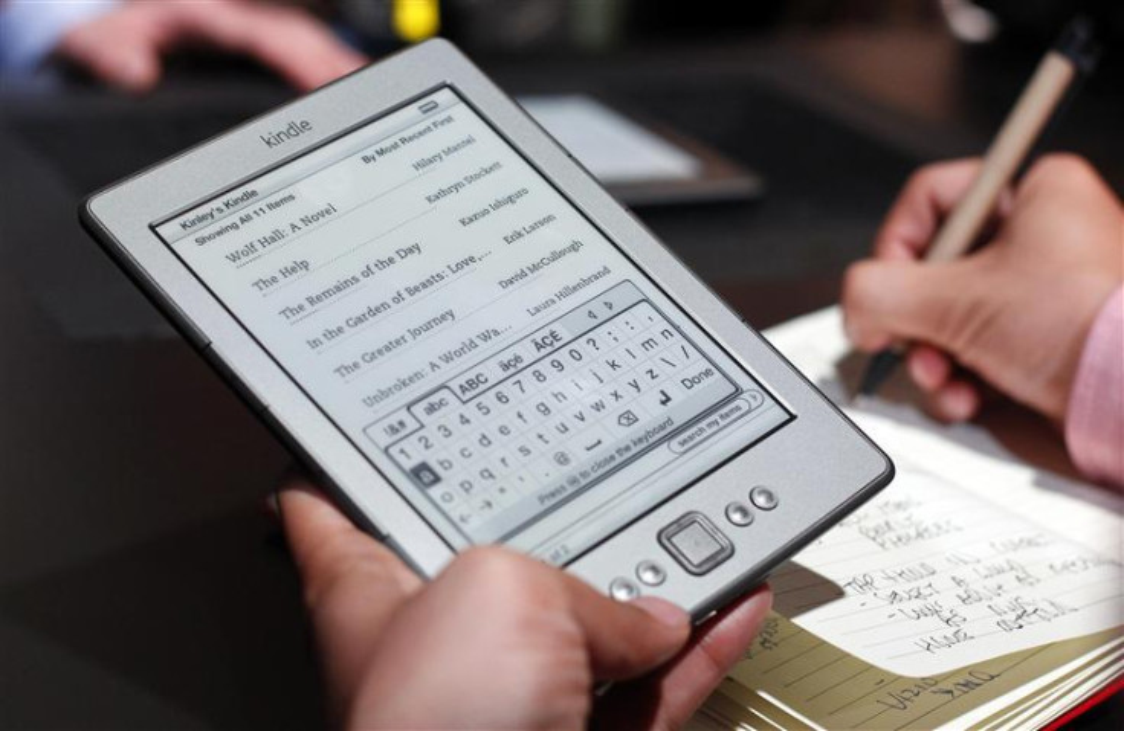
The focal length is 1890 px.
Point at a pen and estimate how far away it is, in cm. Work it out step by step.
Location: (1002, 164)
Endpoints: (862, 392), (1088, 20)
Size in pixels = sqrt((1088 - 862)^2 + (392 - 20)^2) = 435 px
Real size: about 13.5 cm
Depth = focal length * real size / size in pixels = 1890 * 13.5 / 435 = 58.7 cm
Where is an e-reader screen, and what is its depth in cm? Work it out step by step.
Location: (474, 330)
Endpoints: (245, 183), (698, 476)
Size in pixels = sqrt((698 - 245)^2 + (476 - 183)^2) = 539 px
Real size: about 12.7 cm
Depth = focal length * real size / size in pixels = 1890 * 12.7 / 539 = 44.5 cm
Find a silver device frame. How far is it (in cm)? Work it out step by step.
Location: (338, 107)
Endpoints: (136, 174), (839, 516)
Size in pixels = sqrt((839 - 136)^2 + (516 - 174)^2) = 782 px
Real size: about 18.0 cm
Depth = focal length * real size / size in pixels = 1890 * 18.0 / 782 = 43.5 cm
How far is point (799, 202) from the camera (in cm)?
70.7
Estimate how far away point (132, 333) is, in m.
0.580
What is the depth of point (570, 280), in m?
0.458
